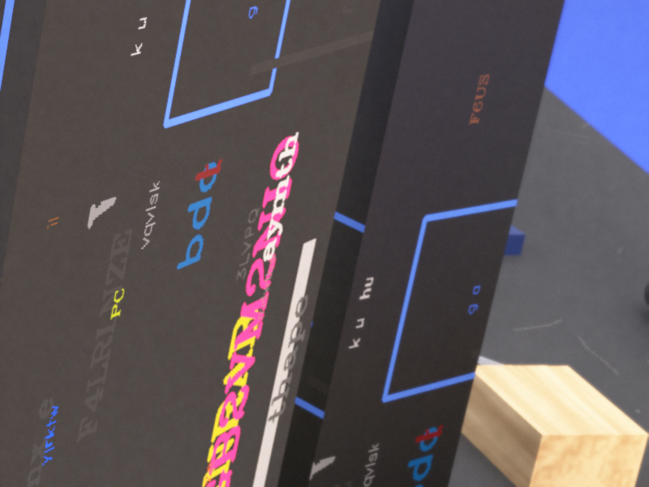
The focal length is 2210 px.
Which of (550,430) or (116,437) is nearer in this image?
(116,437)

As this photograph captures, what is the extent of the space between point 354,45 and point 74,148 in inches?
4.63

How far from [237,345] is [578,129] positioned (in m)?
0.668

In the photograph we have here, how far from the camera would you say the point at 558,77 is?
396.5cm

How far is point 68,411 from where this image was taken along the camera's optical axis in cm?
44.1

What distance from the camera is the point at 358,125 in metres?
0.567

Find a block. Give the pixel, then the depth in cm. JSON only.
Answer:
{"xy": [551, 428], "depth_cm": 70.2}

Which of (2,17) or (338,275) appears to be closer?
(2,17)

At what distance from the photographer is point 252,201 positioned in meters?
0.488

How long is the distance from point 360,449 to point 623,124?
318.1 cm

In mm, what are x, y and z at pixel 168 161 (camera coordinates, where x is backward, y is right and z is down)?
(-445, -32, -17)

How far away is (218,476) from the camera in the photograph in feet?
1.706

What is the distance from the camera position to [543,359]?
0.822 metres

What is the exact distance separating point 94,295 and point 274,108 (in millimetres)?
70

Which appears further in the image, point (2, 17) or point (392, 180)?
point (392, 180)

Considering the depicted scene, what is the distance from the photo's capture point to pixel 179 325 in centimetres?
47.4

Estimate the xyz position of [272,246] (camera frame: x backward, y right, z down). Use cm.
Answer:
(-50.5, -1.2, 0.1)

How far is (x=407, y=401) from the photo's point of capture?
615 mm
